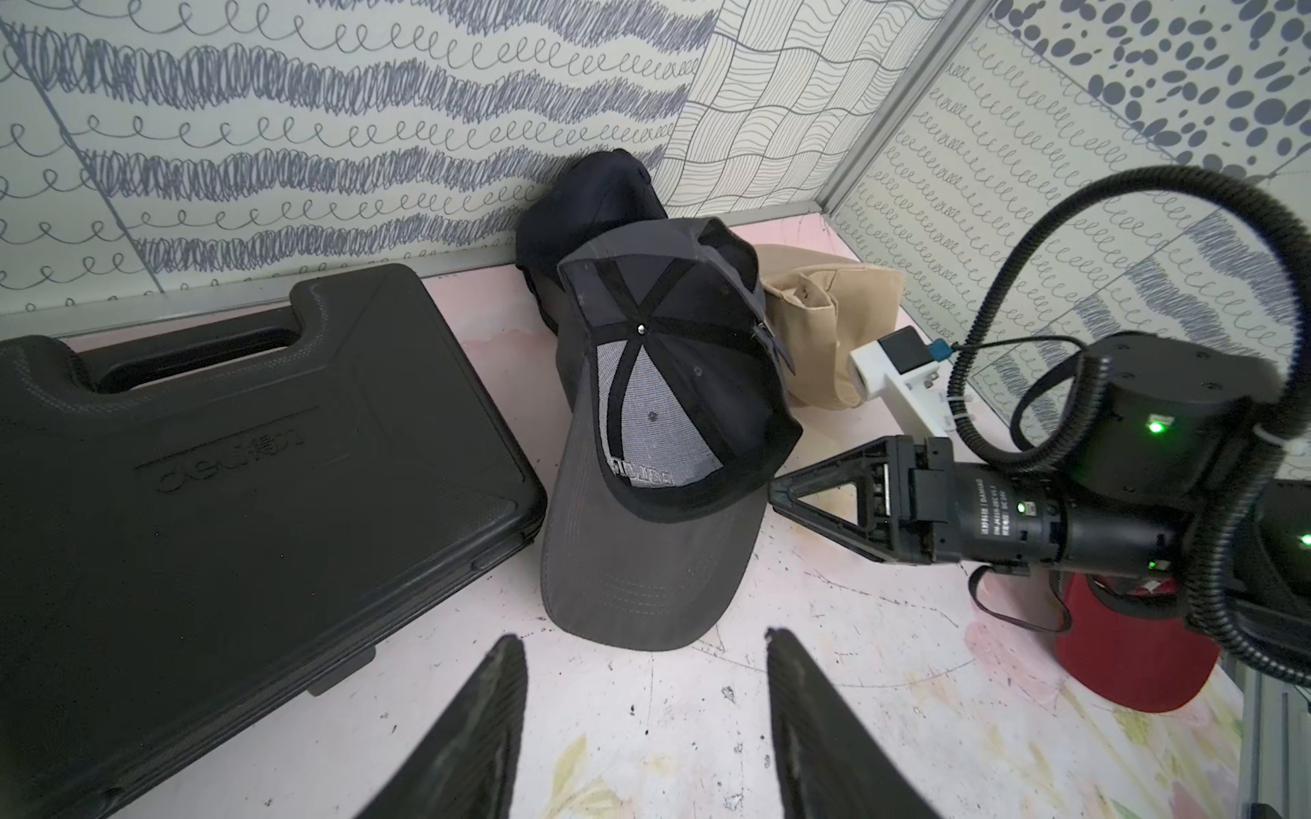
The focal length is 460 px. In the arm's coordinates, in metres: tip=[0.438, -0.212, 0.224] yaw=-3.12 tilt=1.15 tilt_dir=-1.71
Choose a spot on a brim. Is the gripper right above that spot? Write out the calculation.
Brim: pixel (638, 582)
Where the gripper would land: (521, 731)
Offset right in the image ~ 0.058 m
Offset up in the image ~ 0.073 m
Image right, in the arm's axes = (cos(yaw), sin(yaw)) = (cos(-3.12), sin(-3.12)) = (-1.000, -0.022)
Image up, in the arm's axes = (-sin(yaw), cos(yaw)) = (0.022, -1.000)
Move = offset right * image right + offset up * image up = 0.058 * (-1.000, -0.022) + 0.073 * (0.022, -1.000) = (-0.056, -0.074) m
Target = tip + move = (0.438, -0.212) + (-0.056, -0.074) = (0.382, -0.286) m
Distance to move = sqrt((-0.056)**2 + (-0.074)**2) = 0.093 m
Lined up (within 0.02 m)? 0.093 >= 0.02, so no
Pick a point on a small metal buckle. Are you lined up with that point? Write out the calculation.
Small metal buckle: pixel (764, 332)
Where the gripper would land: (521, 731)
Offset right in the image ~ 0.110 m
Offset up in the image ~ 0.200 m
Image right, in the arm's axes = (cos(yaw), sin(yaw)) = (cos(-3.12), sin(-3.12)) = (-1.000, -0.022)
Image up, in the arm's axes = (-sin(yaw), cos(yaw)) = (0.022, -1.000)
Move = offset right * image right + offset up * image up = 0.110 * (-1.000, -0.022) + 0.200 * (0.022, -1.000) = (-0.106, -0.202) m
Target = tip + move = (0.438, -0.212) + (-0.106, -0.202) = (0.332, -0.414) m
Distance to move = sqrt((-0.106)**2 + (-0.202)**2) = 0.228 m
Lined up (within 0.02 m)? 0.228 >= 0.02, so no
